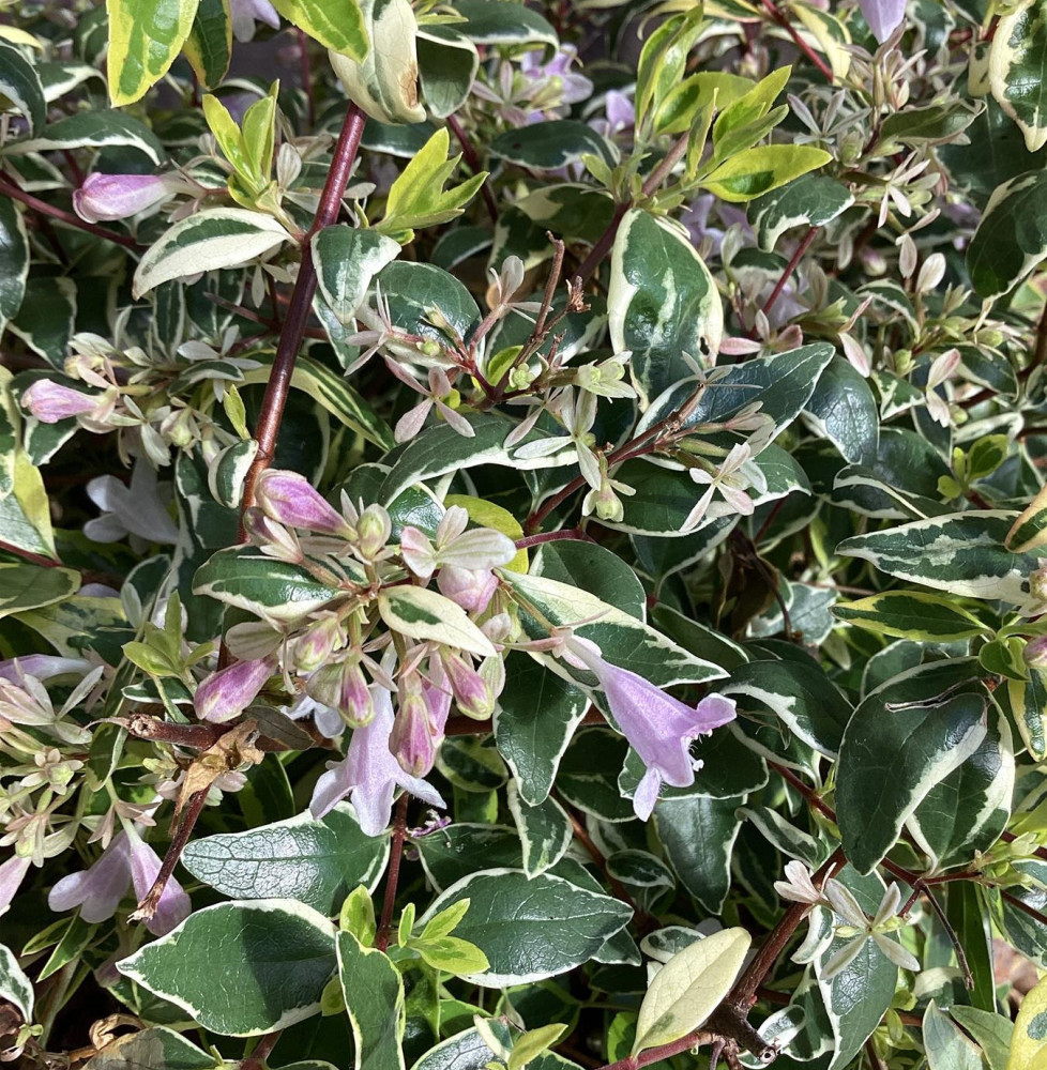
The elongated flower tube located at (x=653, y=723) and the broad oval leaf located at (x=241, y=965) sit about 58 mm from each other.
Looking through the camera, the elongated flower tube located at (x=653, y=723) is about 148 mm away.
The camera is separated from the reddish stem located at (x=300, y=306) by 167 mm.
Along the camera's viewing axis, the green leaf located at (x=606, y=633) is 154 mm out.
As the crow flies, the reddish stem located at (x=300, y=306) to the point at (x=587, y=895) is 80 mm.
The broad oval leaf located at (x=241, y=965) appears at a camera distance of 165 mm.
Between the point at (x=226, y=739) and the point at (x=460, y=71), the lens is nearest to the point at (x=226, y=739).
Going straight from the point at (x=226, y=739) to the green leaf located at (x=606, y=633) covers 41 mm.
